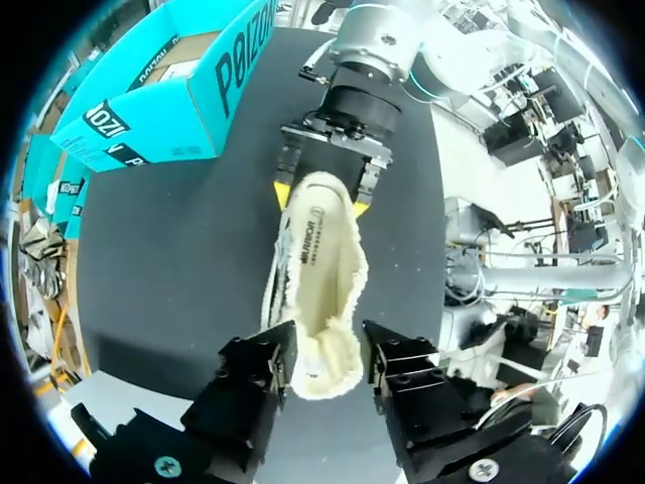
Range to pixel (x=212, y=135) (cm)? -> ~20.3 cm.
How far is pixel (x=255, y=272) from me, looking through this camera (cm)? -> ~25.6 cm.
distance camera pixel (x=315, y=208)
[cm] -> ~25.5 cm.
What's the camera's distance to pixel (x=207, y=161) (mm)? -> ~244 mm.
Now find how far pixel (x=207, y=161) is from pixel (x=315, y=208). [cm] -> ~17.0 cm.
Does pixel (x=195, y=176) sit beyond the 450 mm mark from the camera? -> No.
